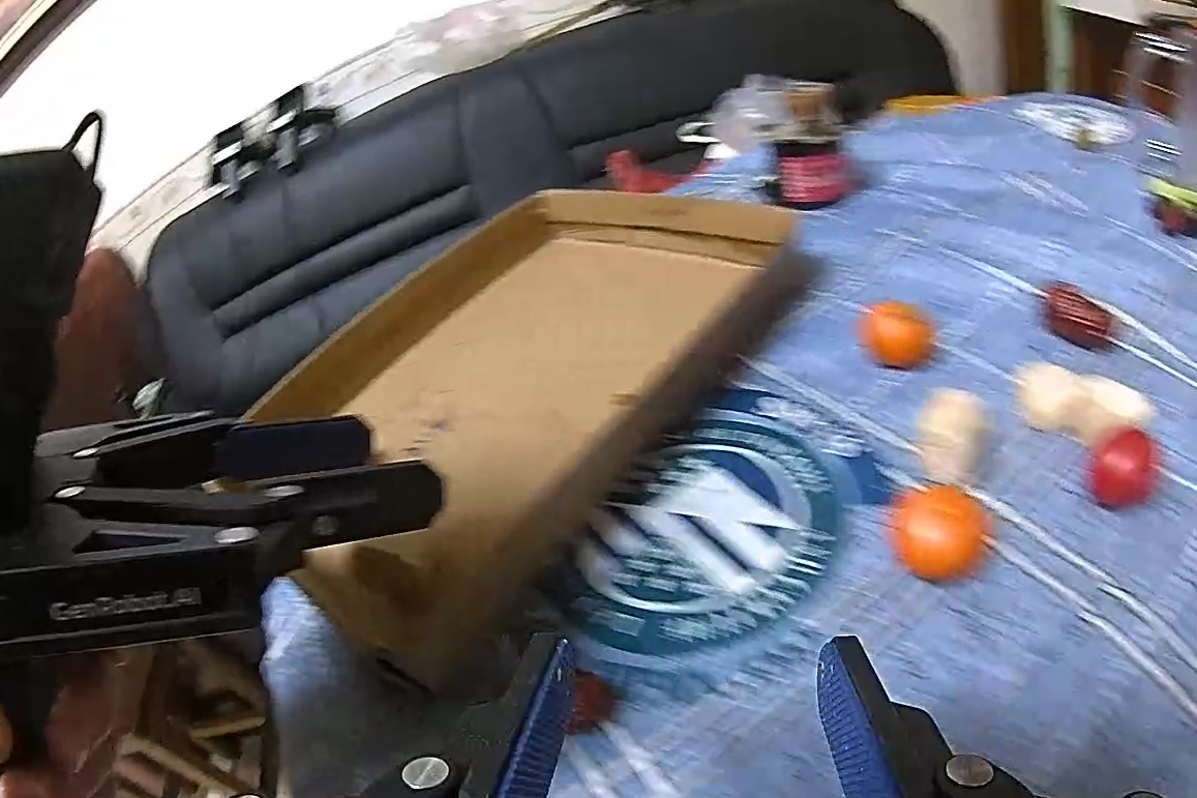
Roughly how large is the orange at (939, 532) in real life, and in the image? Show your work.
Physical size ≈ 3.1 cm
Opposite edges: (939, 485), (939, 581)
Apparent size = 581 - 485 = 96 px
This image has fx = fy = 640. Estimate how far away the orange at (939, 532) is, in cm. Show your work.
Distance from the camera = focal length · physical size / apparent size = 640 · 3.1 / 96 = 20.7 cm
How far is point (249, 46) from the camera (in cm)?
87.7
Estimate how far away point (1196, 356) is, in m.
0.245
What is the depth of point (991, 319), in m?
0.296
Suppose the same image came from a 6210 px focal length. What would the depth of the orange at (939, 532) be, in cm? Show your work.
Distance from the camera = focal length · physical size / apparent size = 6210 · 3.1 / 96 = 200.5 cm
